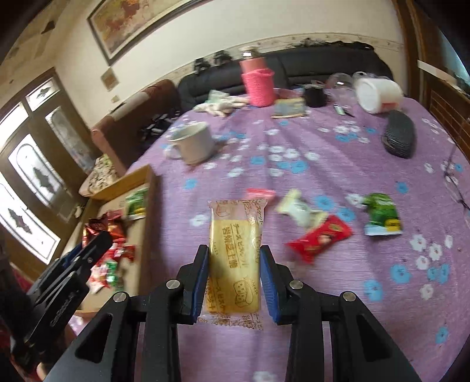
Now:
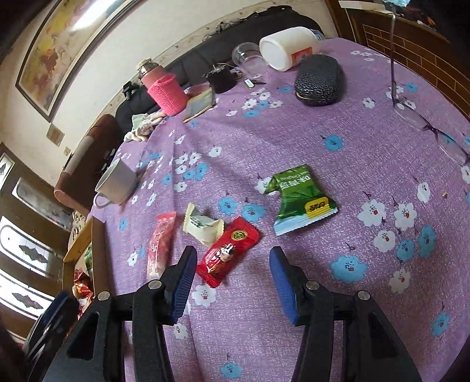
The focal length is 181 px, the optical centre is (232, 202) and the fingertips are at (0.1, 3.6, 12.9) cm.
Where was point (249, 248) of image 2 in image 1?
[340, 240]
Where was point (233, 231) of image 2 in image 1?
[330, 223]
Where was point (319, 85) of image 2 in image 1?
[401, 140]
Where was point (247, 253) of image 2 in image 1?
[337, 243]
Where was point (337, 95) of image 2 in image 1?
[410, 152]
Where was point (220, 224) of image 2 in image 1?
[320, 214]
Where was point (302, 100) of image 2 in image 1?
[385, 146]
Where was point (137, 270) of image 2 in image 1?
[203, 232]
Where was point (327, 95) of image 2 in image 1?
[404, 150]
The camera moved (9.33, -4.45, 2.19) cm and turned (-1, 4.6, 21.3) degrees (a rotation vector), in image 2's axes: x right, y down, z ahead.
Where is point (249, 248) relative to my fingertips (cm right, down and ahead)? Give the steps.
In image 1: (340, 240)
Lens distortion: too large to triangulate
Depth by eye ≈ 15.5 cm
Right of the camera ≈ 1.5 cm
Down from the camera ≈ 4.1 cm
From the fingertips = (right, down, depth) - fingertips = (1.5, 4.1, 15.5) - (0.1, 3.6, 12.9) = (1.4, 0.5, 2.6) cm
Between the fingers? no
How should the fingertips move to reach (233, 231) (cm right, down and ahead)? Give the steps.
In image 1: (330, 223)
Lens distortion: too large to triangulate
Depth by eye ≈ 16.2 cm
Right of the camera = (x - centre x) * depth / focal length = (233 - 232) * 16.2 / 181 = 0.1 cm
Down from the camera = (y - centre y) * depth / focal length = (231 - 202) * 16.2 / 181 = 2.6 cm
From the fingertips = (right, down, depth) - fingertips = (0.1, 2.6, 16.2) - (0.1, 3.6, 12.9) = (0.0, -1.0, 3.3) cm
Between the fingers? no
